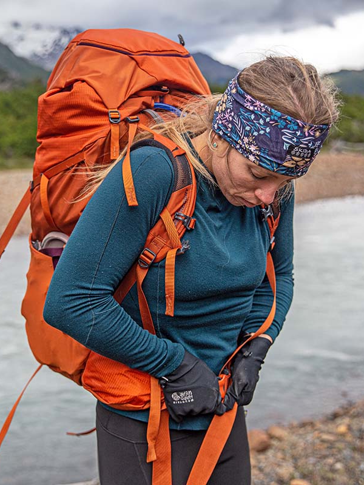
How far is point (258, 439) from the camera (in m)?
3.91
